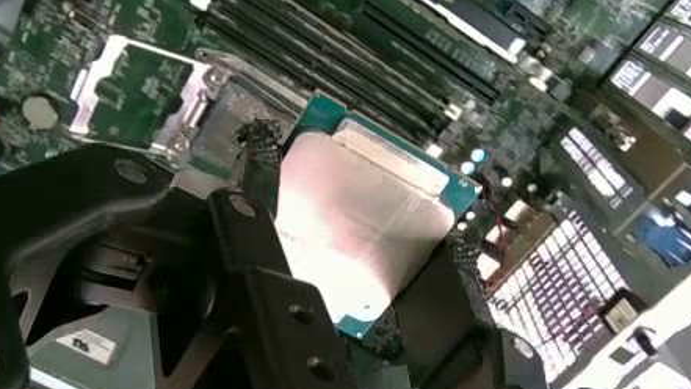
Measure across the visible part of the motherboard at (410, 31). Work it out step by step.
True size ≈ 33.8 cm
Opposite edges: (16, 31), (644, 31)
Size in the image = 644 − 16 = 628 px
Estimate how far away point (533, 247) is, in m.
0.351
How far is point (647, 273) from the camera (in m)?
0.260
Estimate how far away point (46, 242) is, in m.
0.084
